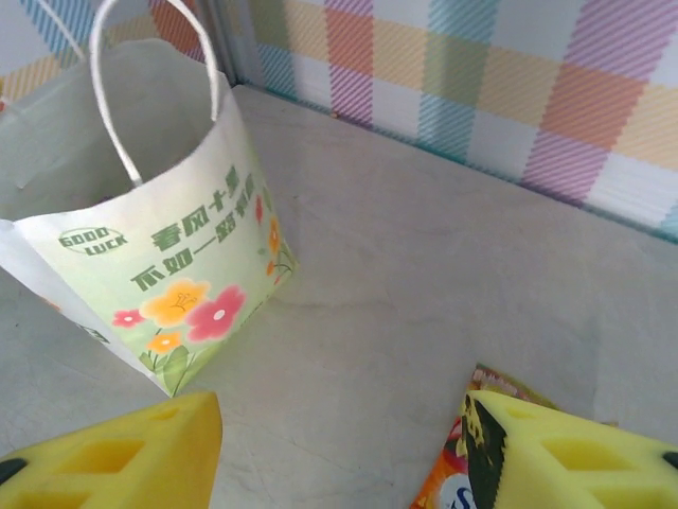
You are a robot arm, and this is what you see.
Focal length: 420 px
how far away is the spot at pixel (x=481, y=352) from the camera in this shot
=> ~0.43 metres
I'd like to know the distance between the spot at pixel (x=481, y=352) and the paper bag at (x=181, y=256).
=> ~0.31 metres
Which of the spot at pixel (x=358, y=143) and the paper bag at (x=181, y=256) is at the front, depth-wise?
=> The paper bag at (x=181, y=256)
